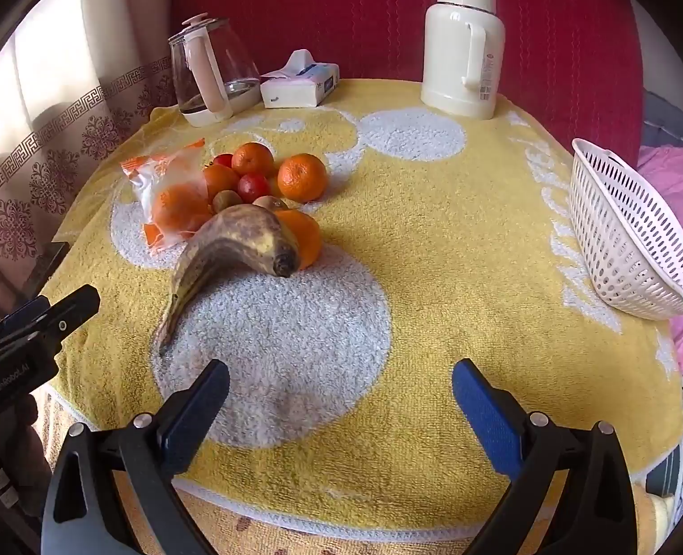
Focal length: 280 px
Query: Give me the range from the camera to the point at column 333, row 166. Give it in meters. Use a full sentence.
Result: The camera is separated from the point at column 333, row 166 by 0.249 m.
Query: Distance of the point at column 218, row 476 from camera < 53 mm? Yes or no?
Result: No
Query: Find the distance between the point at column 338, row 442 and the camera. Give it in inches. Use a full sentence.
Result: The point at column 338, row 442 has a depth from the camera of 4.4 in.
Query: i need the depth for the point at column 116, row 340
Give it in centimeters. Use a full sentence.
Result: The point at column 116, row 340 appears at a camera distance of 14.9 cm.
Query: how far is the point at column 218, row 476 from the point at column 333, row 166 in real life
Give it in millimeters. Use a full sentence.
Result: The direct distance between the point at column 333, row 166 and the point at column 218, row 476 works out to 259 mm.
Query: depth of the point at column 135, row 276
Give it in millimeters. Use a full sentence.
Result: The distance between the lens and the point at column 135, row 276 is 186 mm.
